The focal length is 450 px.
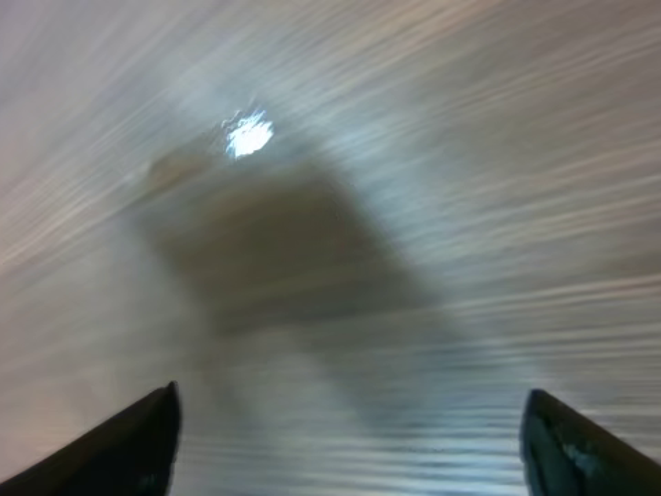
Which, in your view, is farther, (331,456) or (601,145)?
(331,456)

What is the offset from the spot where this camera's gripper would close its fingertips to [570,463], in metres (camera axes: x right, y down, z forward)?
(0.036, 0.002, -0.022)

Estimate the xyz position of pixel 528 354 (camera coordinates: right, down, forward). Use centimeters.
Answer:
(6.0, 3.2, 13.3)

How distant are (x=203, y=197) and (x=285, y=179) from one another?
2.02 inches

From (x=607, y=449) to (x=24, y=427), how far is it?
44.8 centimetres

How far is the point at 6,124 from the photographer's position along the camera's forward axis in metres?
0.325

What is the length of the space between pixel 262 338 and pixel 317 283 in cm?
4.2

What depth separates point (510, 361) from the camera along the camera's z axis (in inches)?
5.37

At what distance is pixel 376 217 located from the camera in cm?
15.7

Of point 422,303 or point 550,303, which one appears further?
point 422,303

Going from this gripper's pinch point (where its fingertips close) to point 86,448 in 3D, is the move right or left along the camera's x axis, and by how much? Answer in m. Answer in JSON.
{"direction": "left", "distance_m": 0.041}

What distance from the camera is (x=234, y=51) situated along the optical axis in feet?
0.612

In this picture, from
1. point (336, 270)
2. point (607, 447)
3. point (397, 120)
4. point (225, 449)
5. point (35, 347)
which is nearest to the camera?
point (607, 447)

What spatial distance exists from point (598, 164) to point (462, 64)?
0.049m

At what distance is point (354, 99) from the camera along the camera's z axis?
6.15 inches

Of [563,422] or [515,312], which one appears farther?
[515,312]

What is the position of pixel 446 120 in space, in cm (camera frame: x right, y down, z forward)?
(3.7, -4.0, 13.8)

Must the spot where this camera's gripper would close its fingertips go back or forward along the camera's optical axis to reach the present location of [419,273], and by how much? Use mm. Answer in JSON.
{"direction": "forward", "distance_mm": 56}

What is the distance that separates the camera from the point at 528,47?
0.122m

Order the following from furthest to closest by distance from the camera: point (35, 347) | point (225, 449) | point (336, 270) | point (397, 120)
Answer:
point (35, 347) > point (225, 449) > point (336, 270) > point (397, 120)

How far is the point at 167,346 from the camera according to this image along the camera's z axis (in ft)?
0.798

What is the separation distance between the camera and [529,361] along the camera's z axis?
0.133 meters

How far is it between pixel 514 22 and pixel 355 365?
0.414ft

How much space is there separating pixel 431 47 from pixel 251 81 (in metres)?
0.078

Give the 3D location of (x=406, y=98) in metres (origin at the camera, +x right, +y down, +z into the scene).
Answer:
(0.025, -0.049, 0.145)

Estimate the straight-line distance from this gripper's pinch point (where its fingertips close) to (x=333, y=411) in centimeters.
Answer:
9.1

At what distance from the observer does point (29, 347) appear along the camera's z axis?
35.3cm
